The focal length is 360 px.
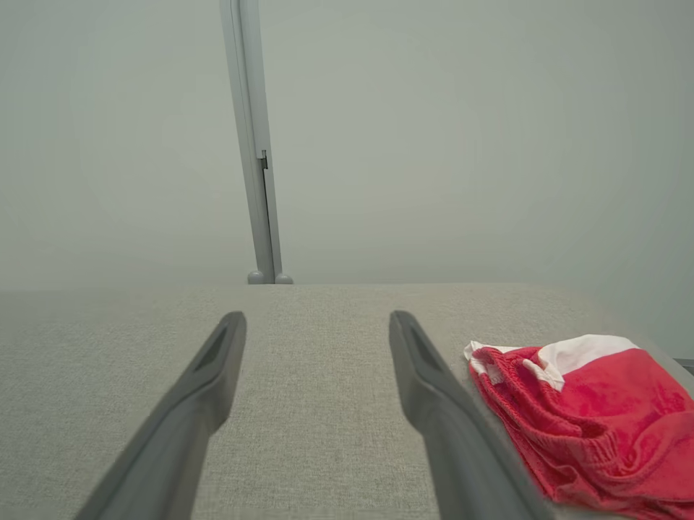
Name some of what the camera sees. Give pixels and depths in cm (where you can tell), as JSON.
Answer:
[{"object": "folded red garment", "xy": [601, 412]}, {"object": "grey post", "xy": [256, 145], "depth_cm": 69.5}, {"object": "pale wall", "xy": [500, 145], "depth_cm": 68.6}]

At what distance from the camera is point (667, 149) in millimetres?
679

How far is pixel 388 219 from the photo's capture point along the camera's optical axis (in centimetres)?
74.4

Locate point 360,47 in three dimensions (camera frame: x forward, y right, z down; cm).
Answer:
(62.1, 2.0, -35.0)

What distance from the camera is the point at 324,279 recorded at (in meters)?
0.804

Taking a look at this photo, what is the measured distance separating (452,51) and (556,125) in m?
0.223

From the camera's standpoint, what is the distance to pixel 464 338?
37.3 centimetres

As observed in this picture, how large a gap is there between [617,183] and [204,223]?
2.660 ft

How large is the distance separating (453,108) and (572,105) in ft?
0.643

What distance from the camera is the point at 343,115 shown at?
0.665 metres

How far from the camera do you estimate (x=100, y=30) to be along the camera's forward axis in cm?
61.1

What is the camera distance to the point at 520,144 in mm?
684

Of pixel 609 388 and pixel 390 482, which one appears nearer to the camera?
pixel 390 482

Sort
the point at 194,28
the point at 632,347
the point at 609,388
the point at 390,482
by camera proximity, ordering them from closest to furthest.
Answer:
the point at 390,482, the point at 609,388, the point at 632,347, the point at 194,28

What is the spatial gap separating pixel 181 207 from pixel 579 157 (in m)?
0.773

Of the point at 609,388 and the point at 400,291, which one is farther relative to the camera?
the point at 400,291

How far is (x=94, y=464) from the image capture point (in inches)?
8.71

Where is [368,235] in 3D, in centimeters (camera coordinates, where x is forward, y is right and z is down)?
(76.0, 4.2, -4.9)
